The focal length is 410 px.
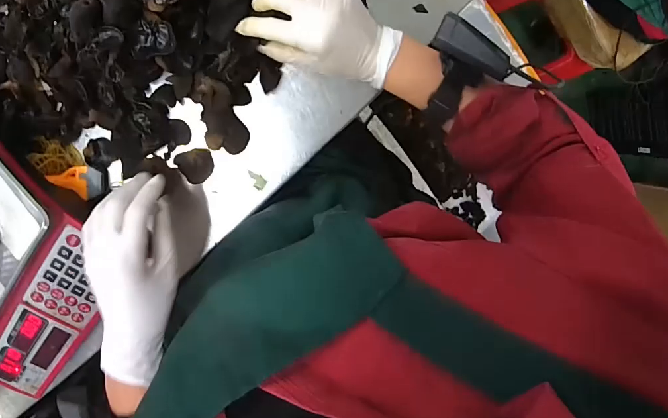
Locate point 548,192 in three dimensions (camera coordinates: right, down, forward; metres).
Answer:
(0.166, -0.007, 0.282)

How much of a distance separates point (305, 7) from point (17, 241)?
0.337 m

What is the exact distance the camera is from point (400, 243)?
243 millimetres

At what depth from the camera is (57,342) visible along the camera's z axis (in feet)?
1.228

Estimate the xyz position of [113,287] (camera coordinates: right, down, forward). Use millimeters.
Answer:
(-169, 68, 284)

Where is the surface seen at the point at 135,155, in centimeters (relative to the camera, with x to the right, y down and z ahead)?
(-20.3, -5.2, 38.0)

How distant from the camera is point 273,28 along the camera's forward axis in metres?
0.318

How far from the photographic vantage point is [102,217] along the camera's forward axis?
28.5 centimetres

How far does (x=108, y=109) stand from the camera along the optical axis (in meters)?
0.346

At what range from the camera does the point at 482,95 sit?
0.329 meters

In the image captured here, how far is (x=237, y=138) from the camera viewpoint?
15.54 inches

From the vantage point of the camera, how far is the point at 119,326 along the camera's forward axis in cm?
29.1

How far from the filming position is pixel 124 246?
10.83 inches

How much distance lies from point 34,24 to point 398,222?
1.412 feet

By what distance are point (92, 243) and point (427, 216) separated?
267 mm
